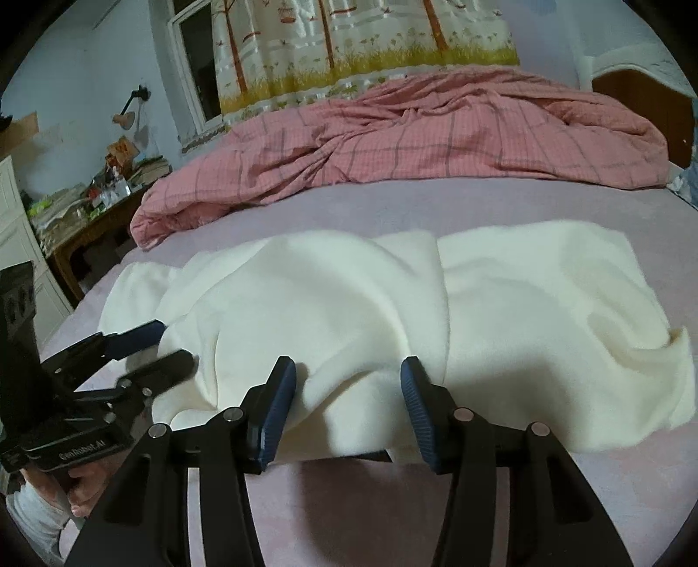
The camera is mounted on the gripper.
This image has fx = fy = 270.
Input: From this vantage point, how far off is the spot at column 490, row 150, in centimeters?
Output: 41.3 centimeters or so.
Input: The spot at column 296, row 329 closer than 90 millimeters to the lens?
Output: No
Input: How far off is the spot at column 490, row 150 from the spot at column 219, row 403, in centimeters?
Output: Around 56.1 centimeters, point to point.
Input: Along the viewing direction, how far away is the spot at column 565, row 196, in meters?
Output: It's about 0.315 meters away.
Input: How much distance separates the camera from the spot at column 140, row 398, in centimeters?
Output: I'd say 10.8 centimeters.
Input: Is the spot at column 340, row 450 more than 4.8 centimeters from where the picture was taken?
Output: Yes
